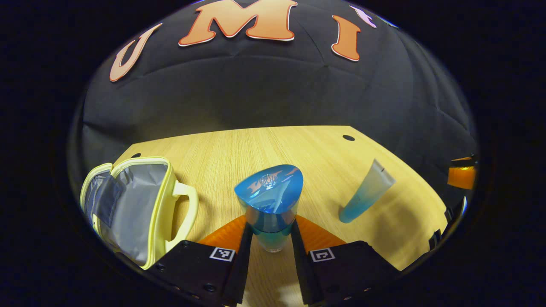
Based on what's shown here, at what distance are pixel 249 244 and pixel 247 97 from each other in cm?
44.2

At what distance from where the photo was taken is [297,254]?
0.240 feet

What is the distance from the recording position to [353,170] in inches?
12.03

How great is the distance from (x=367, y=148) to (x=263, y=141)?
373 millimetres

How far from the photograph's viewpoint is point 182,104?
0.38 metres

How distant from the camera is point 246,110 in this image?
443mm

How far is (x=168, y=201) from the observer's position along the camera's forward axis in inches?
6.73

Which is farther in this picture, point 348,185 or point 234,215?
point 348,185

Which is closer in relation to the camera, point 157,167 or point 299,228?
point 299,228

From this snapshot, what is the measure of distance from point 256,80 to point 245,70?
55 millimetres

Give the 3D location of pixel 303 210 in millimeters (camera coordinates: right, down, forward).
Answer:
(55, 107, 215)

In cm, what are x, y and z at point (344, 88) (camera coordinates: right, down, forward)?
(30.0, -31.7, 44.2)

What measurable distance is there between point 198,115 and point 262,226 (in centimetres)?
48.7

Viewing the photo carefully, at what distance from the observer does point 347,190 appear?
0.25 metres

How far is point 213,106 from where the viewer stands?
41.4 cm

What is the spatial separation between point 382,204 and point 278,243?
0.25 m

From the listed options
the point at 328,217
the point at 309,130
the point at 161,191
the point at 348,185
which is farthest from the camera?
the point at 309,130

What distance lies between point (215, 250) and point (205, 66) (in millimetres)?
495

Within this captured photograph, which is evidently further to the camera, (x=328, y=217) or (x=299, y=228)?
(x=328, y=217)

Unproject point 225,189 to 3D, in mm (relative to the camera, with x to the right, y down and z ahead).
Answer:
(-93, 77, 255)

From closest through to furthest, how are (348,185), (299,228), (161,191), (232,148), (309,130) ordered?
(299,228), (161,191), (348,185), (232,148), (309,130)

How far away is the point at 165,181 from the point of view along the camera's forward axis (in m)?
0.18

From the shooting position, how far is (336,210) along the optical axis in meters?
0.21
